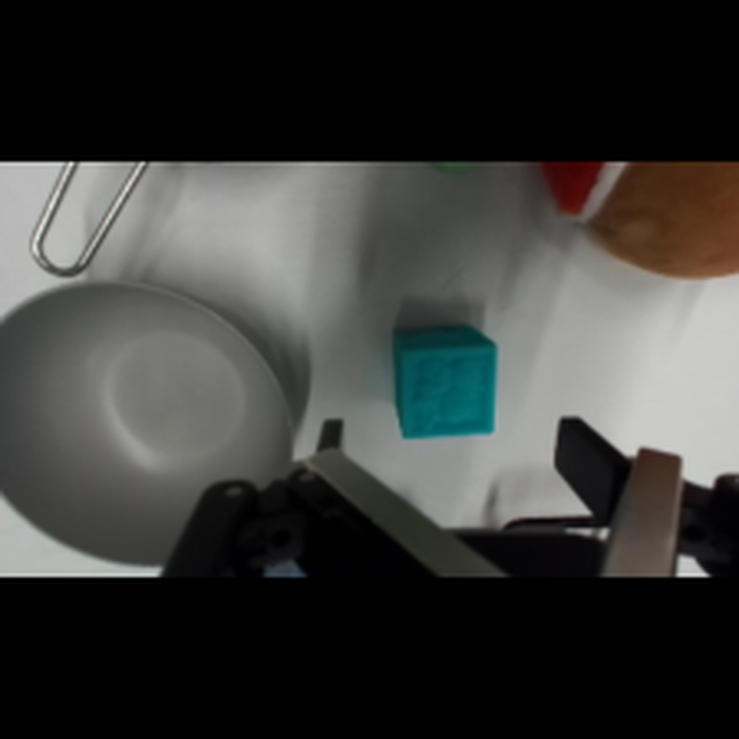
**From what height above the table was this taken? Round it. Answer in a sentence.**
It's 26 cm up.

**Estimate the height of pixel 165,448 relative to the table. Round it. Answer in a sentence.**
It's 0 cm up.

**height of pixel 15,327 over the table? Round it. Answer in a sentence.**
It's 5 cm up.

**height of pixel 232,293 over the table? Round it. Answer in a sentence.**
Its height is 0 cm.

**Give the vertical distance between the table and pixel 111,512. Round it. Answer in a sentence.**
It's 3 cm up.

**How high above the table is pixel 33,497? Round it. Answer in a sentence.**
Its height is 5 cm.

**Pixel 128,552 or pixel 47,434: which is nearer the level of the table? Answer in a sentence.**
Pixel 47,434 is lower.

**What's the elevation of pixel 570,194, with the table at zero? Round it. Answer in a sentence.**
It's 3 cm up.

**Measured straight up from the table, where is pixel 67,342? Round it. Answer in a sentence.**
Its height is 2 cm.

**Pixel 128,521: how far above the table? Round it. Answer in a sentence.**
Its height is 3 cm.

